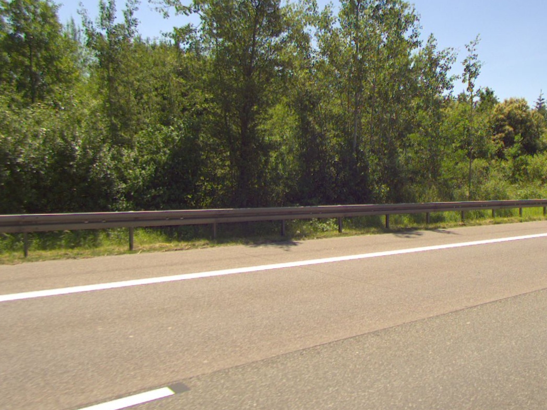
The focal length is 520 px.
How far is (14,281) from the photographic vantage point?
25.7 ft

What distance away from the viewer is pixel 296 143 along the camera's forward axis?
59.6 feet

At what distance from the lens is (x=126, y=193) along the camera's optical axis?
1493cm

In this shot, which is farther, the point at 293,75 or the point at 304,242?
the point at 293,75

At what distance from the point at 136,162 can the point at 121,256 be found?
5.58 m

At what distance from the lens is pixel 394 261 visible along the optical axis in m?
9.47

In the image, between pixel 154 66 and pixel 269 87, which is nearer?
pixel 154 66

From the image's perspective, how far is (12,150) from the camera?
12912mm

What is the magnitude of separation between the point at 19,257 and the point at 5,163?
3211 mm

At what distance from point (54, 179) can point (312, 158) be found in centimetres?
881

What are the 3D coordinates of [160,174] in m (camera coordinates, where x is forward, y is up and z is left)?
(15.00, 0.84, 3.15)

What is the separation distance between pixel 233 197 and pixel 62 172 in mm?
4903

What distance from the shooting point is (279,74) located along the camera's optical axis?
54.3 ft

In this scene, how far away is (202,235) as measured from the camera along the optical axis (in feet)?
47.5

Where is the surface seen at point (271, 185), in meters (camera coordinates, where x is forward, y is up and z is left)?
(16.74, 0.62, 0.02)

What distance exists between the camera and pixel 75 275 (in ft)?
27.0

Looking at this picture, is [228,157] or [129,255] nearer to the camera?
[129,255]

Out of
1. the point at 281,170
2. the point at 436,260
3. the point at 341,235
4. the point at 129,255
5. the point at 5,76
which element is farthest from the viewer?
the point at 5,76

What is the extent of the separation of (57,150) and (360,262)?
26.8ft

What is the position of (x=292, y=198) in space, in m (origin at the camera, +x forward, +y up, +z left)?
(18.18, 0.21, -0.70)

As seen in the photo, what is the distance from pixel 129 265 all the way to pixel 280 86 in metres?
9.93

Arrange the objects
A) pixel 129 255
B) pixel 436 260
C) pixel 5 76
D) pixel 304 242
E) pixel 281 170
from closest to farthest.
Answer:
pixel 436 260 < pixel 129 255 < pixel 304 242 < pixel 281 170 < pixel 5 76

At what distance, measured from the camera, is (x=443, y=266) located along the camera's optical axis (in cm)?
888
